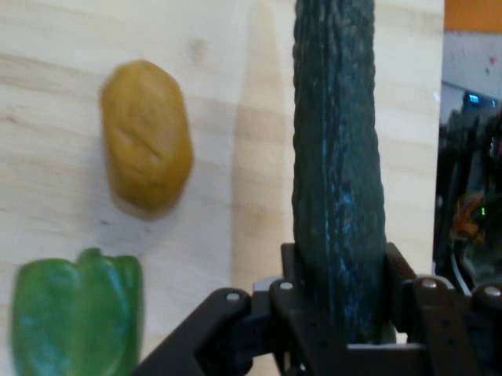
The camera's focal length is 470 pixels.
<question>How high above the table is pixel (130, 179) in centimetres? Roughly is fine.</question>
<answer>4cm</answer>
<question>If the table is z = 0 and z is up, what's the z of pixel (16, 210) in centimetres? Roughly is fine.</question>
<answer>0cm</answer>
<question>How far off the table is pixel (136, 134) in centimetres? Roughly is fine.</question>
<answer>5cm</answer>
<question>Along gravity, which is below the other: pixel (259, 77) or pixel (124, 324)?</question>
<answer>pixel (259, 77)</answer>
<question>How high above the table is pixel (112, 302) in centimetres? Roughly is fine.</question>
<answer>6cm</answer>
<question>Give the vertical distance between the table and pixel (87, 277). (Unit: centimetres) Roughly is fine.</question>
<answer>6cm</answer>
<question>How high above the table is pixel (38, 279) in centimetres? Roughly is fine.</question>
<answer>6cm</answer>
